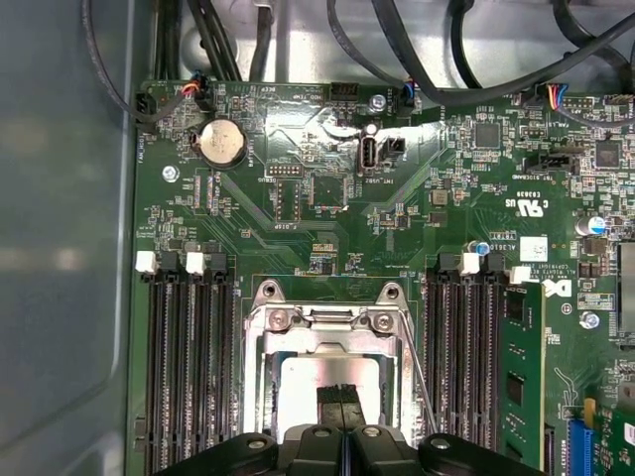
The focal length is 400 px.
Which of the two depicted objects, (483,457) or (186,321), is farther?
(186,321)

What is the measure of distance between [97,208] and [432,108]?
151 millimetres

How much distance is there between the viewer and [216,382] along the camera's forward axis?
0.572 ft

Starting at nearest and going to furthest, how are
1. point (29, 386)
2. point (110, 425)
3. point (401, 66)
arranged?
point (29, 386)
point (110, 425)
point (401, 66)

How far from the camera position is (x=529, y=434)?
15.3cm

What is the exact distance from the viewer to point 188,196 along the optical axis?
0.179 m

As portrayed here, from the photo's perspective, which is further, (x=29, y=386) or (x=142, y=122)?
(x=142, y=122)

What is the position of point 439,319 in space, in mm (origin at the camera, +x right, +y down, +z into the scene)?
(56, 35, 177)

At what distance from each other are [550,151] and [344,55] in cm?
10.9

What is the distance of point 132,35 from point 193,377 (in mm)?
156

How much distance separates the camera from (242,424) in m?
0.175

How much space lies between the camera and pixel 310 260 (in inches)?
7.07

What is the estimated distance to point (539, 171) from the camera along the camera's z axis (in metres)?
0.183

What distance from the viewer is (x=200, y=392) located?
17.4 centimetres

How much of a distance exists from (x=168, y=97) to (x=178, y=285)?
8.6cm

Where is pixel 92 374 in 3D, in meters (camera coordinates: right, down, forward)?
(-0.087, 0.052, 0.152)

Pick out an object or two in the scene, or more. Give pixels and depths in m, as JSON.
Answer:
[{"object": "cpu", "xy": [316, 382], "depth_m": 0.169}]

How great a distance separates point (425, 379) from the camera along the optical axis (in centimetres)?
17.6
